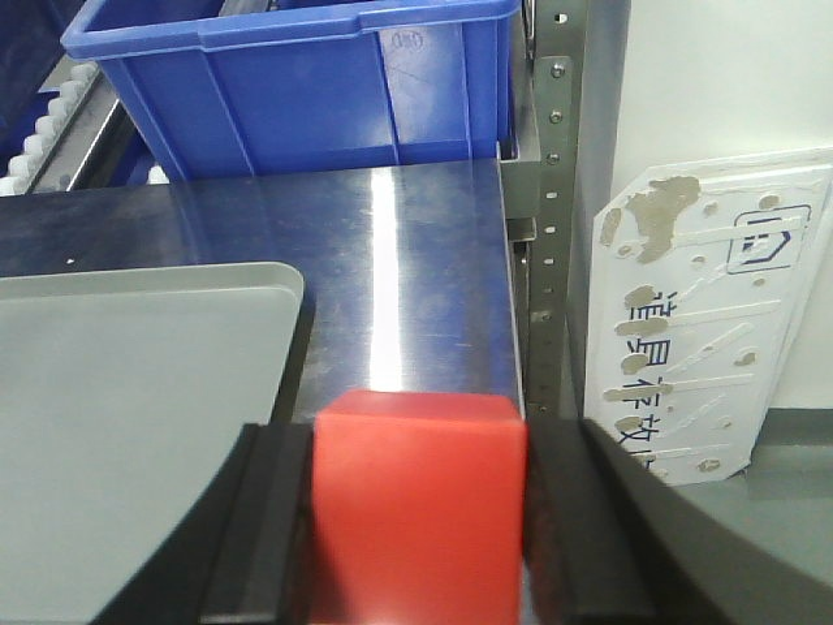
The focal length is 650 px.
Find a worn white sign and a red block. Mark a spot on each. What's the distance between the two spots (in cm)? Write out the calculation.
Worn white sign: pixel (696, 313), depth ~ 94.9 cm
Red block: pixel (421, 500), depth ~ 9.9 cm
Offset in the image plane ~ 40.7 cm
Depth offset = 94.9 - 9.9 = 85.0 cm
Straight-line distance = sqrt(offset in the image plane**2 + depth offset**2) = sqrt(40.7**2 + 85.0**2) = 94.2 cm
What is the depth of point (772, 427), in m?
1.20
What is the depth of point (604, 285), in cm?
90.8
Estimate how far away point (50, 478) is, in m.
0.37
